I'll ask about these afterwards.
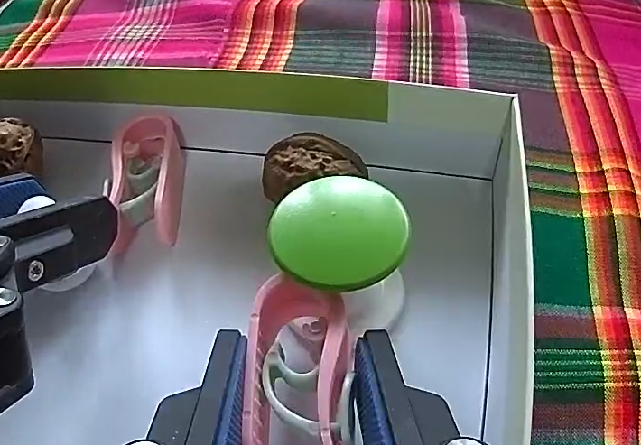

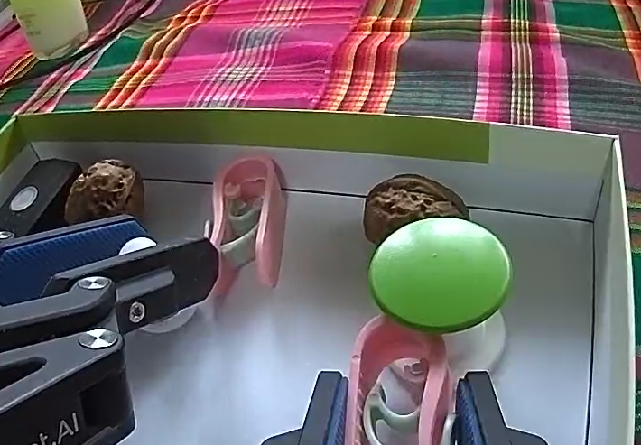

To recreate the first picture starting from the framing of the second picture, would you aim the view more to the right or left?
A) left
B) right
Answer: B
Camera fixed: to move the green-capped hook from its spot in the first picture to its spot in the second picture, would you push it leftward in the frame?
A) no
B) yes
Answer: A
